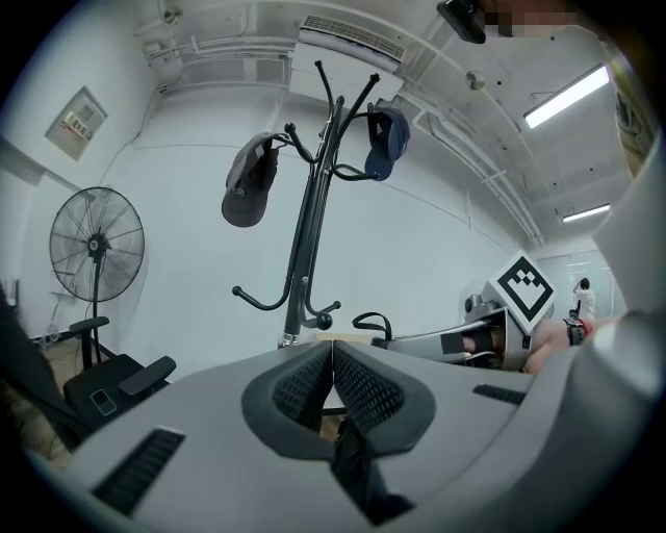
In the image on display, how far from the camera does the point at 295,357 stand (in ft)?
0.27

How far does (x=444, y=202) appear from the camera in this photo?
177.6 cm

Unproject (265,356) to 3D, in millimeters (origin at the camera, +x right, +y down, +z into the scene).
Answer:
(-39, 54, 81)

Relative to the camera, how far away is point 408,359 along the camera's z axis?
0.08 metres

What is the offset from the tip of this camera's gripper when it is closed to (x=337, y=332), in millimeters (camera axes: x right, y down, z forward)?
(36, 484, 1088)

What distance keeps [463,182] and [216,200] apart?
3358mm

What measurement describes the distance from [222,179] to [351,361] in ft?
4.95

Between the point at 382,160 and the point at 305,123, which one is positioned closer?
the point at 382,160

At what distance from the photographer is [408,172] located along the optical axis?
1.63 metres

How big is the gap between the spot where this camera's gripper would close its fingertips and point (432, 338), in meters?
0.09

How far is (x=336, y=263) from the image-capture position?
4.113 feet

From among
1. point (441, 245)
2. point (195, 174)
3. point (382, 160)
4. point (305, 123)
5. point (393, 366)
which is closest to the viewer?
point (393, 366)

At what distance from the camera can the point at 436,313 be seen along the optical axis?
1534 millimetres

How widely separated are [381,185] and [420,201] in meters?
0.56

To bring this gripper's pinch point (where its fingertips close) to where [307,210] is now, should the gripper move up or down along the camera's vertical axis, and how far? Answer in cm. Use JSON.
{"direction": "up", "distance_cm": 17.0}

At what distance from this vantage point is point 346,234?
4.283 feet

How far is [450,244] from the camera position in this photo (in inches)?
67.55

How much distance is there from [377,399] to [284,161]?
156.0cm

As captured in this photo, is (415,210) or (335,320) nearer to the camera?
(335,320)

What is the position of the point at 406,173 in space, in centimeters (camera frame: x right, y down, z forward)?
(87.8, -108.9, 161.5)

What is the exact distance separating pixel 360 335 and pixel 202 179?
6.036 ft

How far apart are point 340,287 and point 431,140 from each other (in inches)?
95.42

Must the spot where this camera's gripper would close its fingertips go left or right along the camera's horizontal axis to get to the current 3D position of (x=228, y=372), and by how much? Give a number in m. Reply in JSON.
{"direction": "left", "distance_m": 0.058}

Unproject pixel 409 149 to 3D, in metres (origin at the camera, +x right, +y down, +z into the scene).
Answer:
(1.020, -1.531, 1.686)

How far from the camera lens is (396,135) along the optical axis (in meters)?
0.34

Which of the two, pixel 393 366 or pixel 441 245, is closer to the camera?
pixel 393 366

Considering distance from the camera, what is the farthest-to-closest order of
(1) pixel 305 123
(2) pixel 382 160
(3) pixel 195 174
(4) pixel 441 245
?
(4) pixel 441 245, (1) pixel 305 123, (3) pixel 195 174, (2) pixel 382 160
